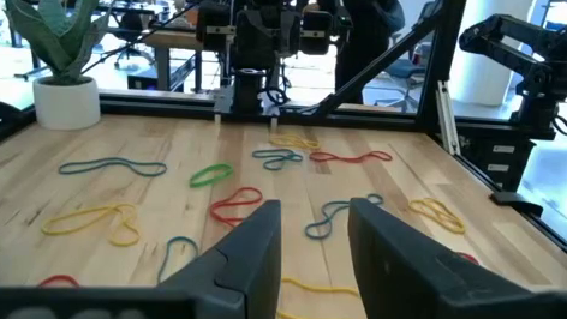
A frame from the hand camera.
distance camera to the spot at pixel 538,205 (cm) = 51.3
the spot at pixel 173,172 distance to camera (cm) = 53.6
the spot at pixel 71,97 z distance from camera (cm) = 61.5
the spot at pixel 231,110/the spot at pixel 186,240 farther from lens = spot at pixel 231,110
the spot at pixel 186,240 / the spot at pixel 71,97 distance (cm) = 37.0
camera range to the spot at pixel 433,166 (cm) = 64.2
